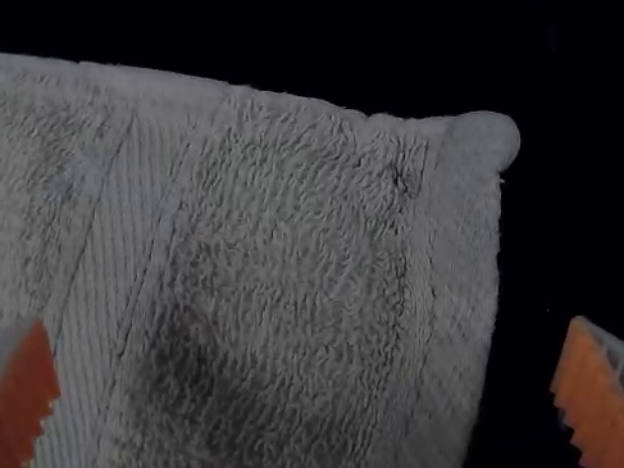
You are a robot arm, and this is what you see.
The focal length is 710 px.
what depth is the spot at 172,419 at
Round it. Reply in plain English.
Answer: Around 13 cm.
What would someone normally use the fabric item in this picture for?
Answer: It is normally used for drying things, such as hands, skin or dishes.
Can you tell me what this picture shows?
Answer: A corner of a light grey or white terry towel lies against a very dark background, with the orange tips of a gripper visible at the lower left and right edges.
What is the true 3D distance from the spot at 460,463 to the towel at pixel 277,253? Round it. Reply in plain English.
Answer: ~5 cm
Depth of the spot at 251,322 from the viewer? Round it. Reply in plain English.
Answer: 13 cm, roughly.
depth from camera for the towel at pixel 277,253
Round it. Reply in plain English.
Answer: Maybe 13 cm.
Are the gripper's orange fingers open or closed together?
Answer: They are open, with a wide gap between them.
